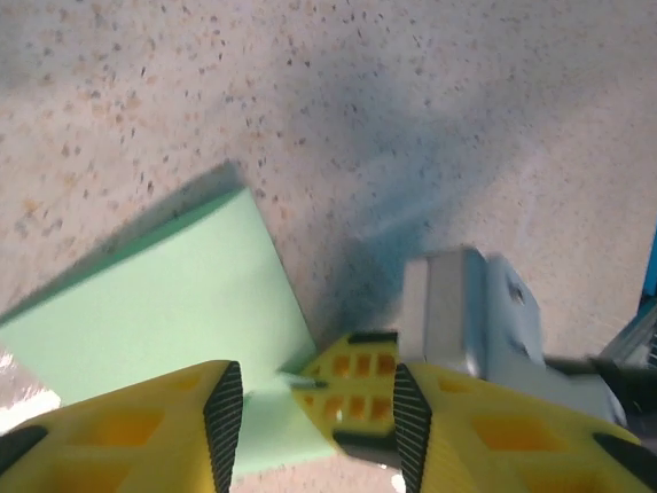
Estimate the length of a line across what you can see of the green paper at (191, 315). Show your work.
Real size ≈ 9.5 cm
Opposite edges: (45, 384), (283, 273)
Apparent size = √((283 − 45)² + (384 − 273)²) = 263 px
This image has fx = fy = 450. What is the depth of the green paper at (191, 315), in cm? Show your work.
Depth = focal length × real size / apparent size = 450 × 9.5 / 263 = 16.3 cm
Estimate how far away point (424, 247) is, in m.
0.259
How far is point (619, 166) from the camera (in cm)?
40.0
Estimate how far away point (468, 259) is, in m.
0.139
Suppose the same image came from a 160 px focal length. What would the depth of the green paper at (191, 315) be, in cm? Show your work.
Depth = focal length × real size / apparent size = 160 × 9.5 / 263 = 5.8 cm
